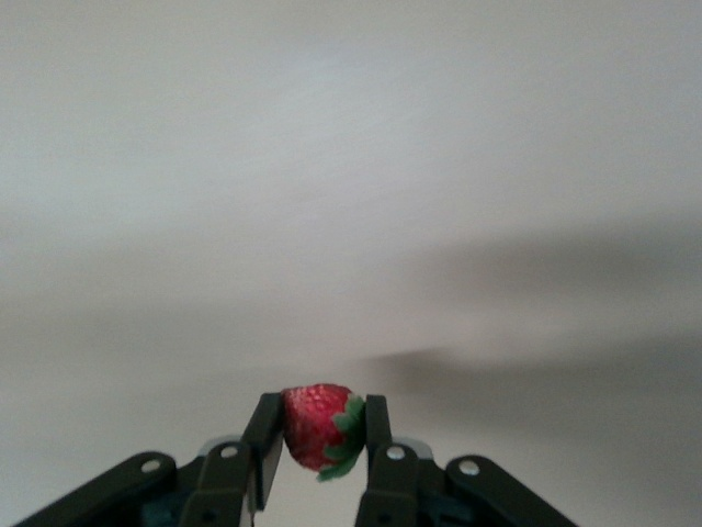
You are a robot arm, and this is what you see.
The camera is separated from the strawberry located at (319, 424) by 14 cm.
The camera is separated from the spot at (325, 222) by 22 cm.
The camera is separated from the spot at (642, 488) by 20 cm.
